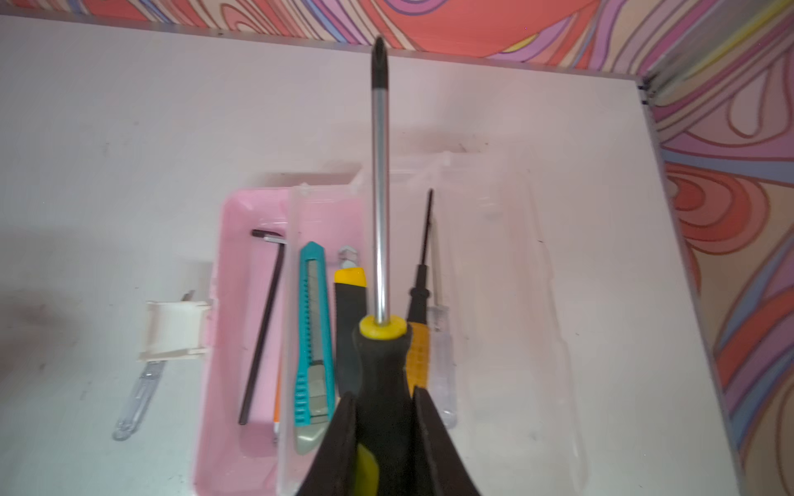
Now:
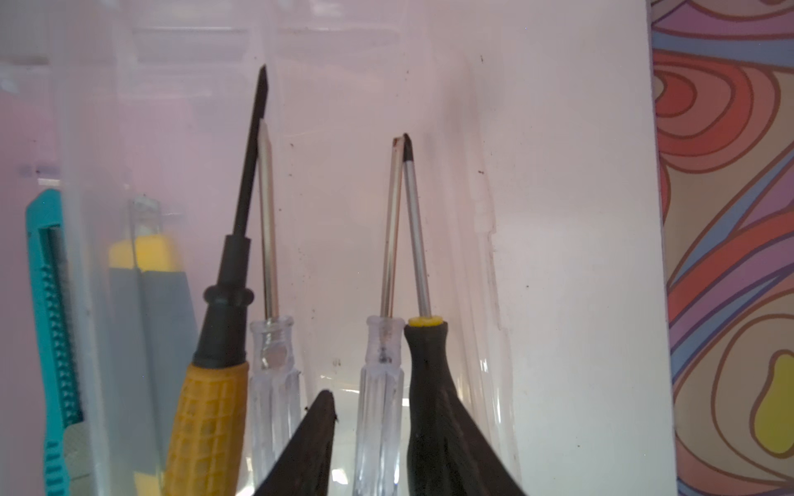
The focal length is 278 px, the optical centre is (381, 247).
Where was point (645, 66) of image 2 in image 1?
[655, 175]
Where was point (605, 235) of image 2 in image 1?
[640, 298]
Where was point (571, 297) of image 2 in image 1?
[617, 347]
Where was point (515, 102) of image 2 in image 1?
[555, 198]
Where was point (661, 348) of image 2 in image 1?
[710, 403]
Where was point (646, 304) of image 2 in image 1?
[688, 360]
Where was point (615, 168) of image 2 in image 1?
[642, 247]
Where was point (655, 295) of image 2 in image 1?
[695, 354]
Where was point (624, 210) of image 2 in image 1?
[654, 279]
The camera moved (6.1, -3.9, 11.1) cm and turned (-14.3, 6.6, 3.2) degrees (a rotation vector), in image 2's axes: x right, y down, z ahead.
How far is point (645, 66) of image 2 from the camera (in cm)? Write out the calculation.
In image 1: (655, 175)
Lens distortion: small, but non-square pixels can throw off triangulation
Depth ≈ 30.9 cm
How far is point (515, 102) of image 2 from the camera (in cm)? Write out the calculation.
In image 1: (555, 198)
Lens distortion: small, but non-square pixels can throw off triangulation
Depth ≈ 28.1 cm
